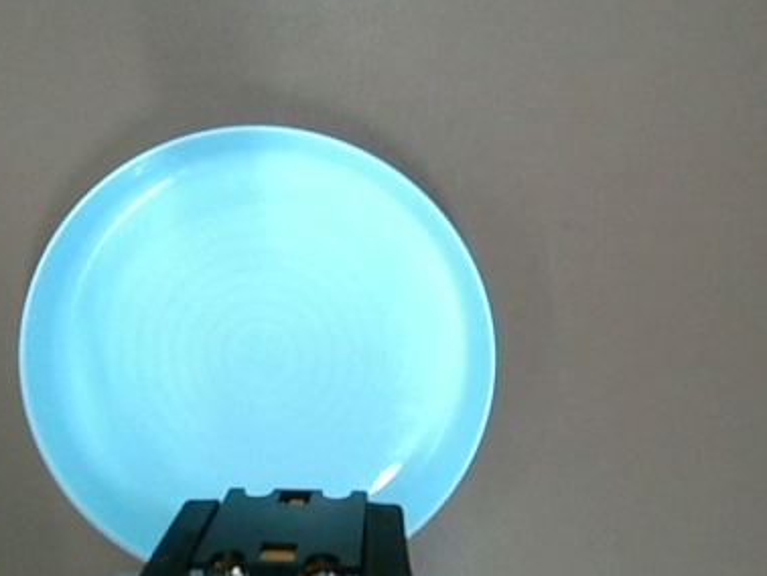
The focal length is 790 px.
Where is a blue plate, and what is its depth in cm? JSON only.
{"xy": [256, 311], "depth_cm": 32.0}
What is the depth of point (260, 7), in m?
0.31
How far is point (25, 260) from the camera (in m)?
0.32
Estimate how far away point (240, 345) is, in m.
0.32
